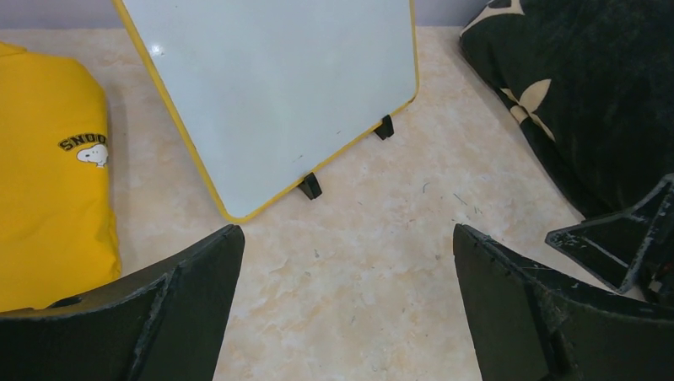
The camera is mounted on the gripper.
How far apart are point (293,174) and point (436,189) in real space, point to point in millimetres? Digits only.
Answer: 211
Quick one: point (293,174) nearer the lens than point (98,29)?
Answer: Yes.
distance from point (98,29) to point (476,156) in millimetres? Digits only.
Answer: 578
